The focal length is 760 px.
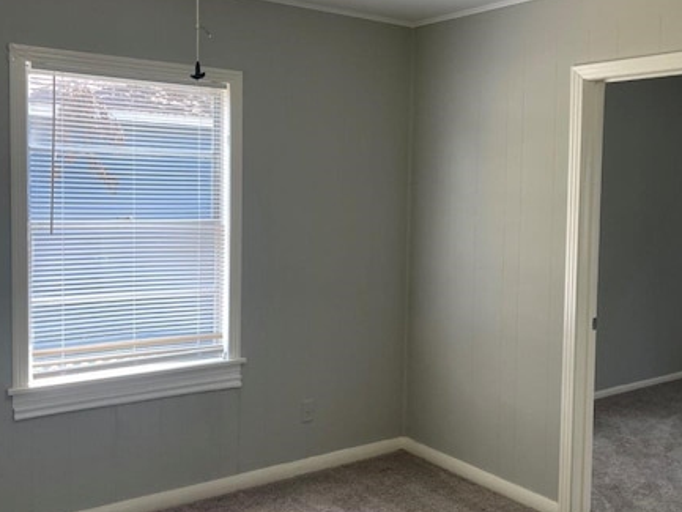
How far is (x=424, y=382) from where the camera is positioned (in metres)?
4.45

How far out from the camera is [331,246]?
4189mm

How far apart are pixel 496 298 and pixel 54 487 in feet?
7.50

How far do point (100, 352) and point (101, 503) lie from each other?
705 millimetres

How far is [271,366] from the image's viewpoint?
4.07 meters

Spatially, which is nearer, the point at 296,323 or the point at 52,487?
the point at 52,487

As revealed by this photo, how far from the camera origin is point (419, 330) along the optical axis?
446cm

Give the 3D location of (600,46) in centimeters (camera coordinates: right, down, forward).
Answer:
(117, -94, 333)

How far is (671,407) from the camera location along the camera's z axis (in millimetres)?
5410

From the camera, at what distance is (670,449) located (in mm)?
4561

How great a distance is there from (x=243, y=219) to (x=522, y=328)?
4.96 ft

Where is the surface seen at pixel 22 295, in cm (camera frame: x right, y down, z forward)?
(-136, 17, 333)

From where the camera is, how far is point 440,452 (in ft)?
14.3

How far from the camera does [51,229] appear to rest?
3.38 metres

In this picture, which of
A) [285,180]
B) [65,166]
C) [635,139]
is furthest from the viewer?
[635,139]

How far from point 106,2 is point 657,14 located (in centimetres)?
240

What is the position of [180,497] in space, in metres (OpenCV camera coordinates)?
(-0.79, 1.18, 3.82)

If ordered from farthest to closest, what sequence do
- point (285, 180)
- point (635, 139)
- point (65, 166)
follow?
point (635, 139), point (285, 180), point (65, 166)

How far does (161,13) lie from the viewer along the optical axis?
3.56 m

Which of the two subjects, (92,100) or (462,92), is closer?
(92,100)

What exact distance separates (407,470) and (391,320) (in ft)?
2.78

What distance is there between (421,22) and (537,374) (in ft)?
6.76

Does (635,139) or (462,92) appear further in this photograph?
(635,139)
